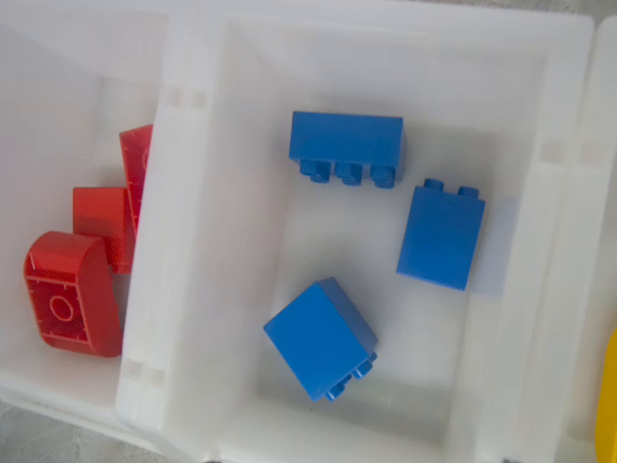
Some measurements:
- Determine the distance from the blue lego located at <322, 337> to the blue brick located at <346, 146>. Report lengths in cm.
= 7.7
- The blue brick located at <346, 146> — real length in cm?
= 4.8
